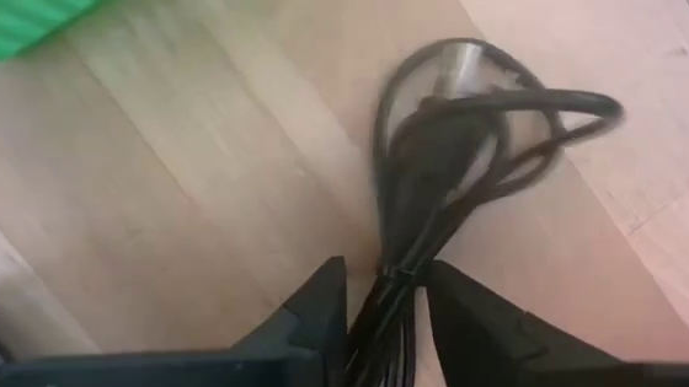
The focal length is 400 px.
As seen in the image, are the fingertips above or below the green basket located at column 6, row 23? below
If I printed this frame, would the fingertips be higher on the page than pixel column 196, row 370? yes
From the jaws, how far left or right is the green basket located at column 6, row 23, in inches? 3.6 inches to the left
